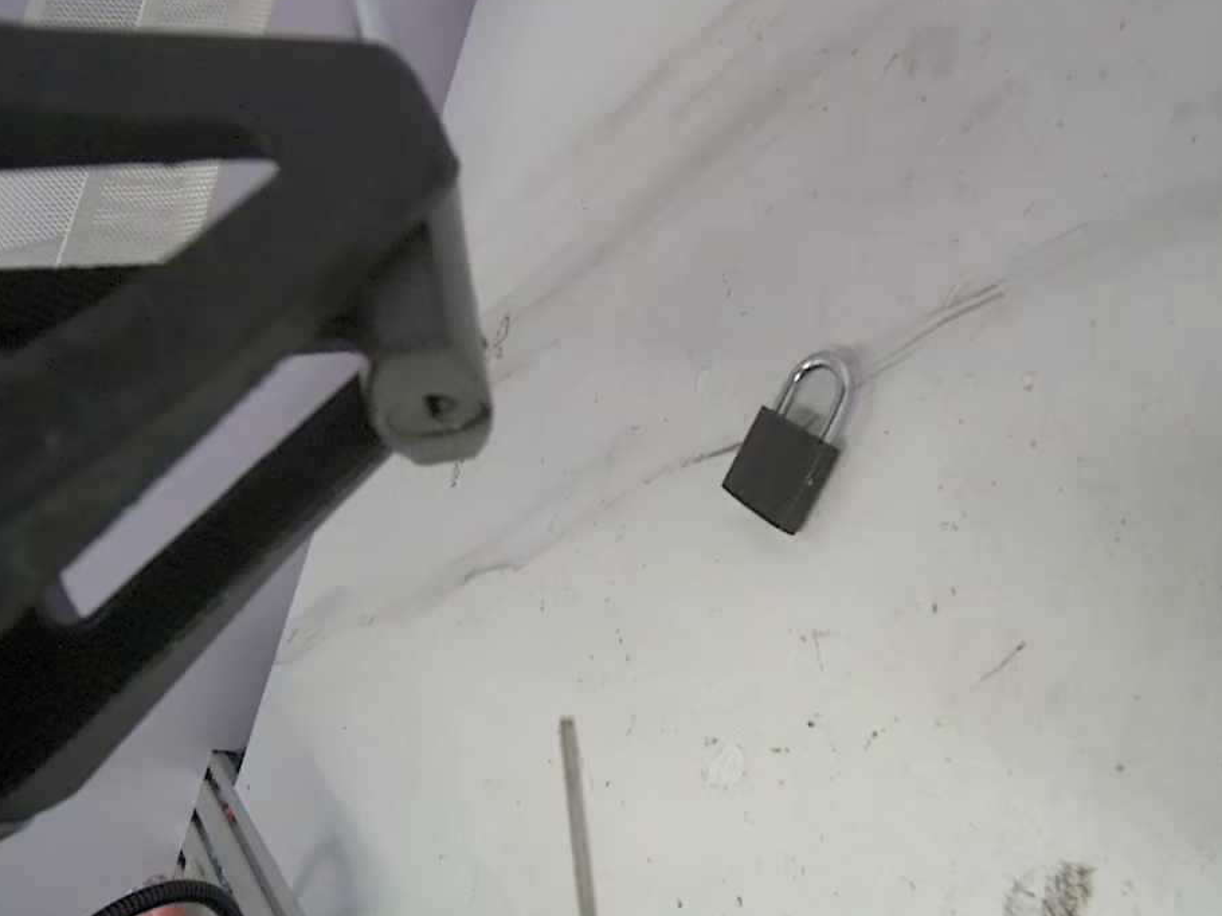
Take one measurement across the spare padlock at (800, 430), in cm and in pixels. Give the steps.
Physical span: about 5.5 cm
Opposite edges: (757, 514), (843, 350)
Apparent span = sqrt((843 - 757)^2 + (514 - 350)^2) = 185 px
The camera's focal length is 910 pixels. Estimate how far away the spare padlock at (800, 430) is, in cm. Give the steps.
Depth = focal length * physical span / apparent span = 910 * 5.5 / 185 = 27.1 cm
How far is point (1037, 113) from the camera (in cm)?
24.9
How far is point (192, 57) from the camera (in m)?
0.082
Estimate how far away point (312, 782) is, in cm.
50.7
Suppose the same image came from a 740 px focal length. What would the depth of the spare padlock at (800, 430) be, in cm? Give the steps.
Depth = focal length * physical span / apparent span = 740 * 5.5 / 185 = 22.0 cm
